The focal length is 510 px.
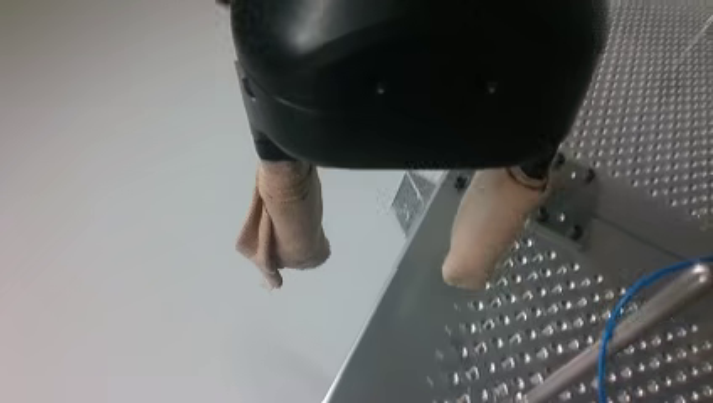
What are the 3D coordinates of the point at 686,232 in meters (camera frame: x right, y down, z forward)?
(0.292, 0.014, 0.461)

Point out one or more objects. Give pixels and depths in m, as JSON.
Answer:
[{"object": "metal post", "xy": [648, 313], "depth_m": 0.228}]

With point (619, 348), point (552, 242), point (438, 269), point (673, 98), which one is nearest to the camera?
point (619, 348)

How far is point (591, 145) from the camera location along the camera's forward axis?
20.13 inches

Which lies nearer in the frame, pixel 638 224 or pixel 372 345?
pixel 372 345

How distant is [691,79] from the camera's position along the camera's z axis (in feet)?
2.143

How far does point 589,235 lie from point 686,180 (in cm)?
16.5

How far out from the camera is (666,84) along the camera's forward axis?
24.73 inches

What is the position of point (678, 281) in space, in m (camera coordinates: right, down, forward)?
(0.131, 0.027, 0.213)

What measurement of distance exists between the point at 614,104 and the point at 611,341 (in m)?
0.404

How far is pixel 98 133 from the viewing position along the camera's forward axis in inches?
20.05

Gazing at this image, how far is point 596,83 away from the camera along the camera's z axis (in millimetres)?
589

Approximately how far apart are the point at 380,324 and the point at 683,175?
0.380 meters

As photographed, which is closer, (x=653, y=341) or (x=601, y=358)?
(x=601, y=358)

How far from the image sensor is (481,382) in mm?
324

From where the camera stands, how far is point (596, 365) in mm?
264

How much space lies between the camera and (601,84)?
590 mm

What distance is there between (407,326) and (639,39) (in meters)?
0.581
